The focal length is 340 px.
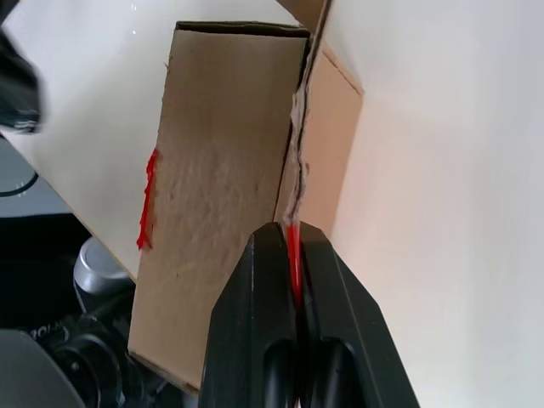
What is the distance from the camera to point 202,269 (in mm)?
118

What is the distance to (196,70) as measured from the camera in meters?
0.123

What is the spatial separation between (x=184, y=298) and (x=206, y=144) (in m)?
0.056

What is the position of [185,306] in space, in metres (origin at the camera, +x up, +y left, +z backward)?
(-0.037, 0.029, -0.120)

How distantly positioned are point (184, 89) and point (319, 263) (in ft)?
0.295

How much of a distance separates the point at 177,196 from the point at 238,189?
0.029 m

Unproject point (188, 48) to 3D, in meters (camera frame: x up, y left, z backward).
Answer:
(0.059, 0.030, -0.124)

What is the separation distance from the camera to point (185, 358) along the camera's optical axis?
11.8cm

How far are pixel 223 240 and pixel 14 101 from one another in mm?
87

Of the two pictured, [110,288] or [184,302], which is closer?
[184,302]

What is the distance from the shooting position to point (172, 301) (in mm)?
123

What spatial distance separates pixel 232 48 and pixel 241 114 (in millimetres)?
24

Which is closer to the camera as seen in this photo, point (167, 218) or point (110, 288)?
point (167, 218)

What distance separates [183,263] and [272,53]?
8.0 centimetres

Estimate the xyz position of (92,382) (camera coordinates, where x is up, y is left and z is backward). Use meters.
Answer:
(-0.147, 0.144, -0.271)

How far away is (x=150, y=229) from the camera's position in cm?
13.5

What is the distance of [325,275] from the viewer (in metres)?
0.067

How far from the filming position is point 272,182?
0.349 feet

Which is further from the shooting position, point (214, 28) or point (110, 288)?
point (110, 288)

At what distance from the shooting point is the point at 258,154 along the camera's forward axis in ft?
0.358

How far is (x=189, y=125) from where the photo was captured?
125mm
